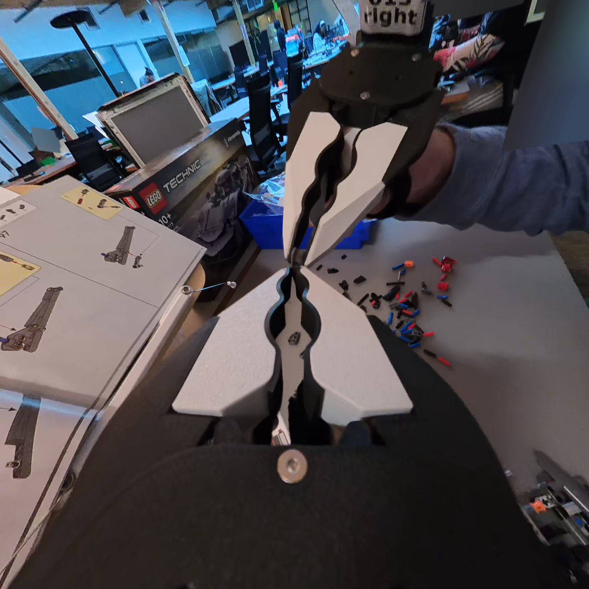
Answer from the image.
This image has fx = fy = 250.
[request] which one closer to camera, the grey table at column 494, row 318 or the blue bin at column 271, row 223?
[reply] grey table
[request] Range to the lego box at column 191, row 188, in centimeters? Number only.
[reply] 48.2
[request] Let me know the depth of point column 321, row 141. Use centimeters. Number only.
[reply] 15.5
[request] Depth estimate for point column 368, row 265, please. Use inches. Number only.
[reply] 19.9
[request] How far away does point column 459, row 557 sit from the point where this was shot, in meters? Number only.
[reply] 0.039
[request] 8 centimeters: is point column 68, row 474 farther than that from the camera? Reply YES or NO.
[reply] YES
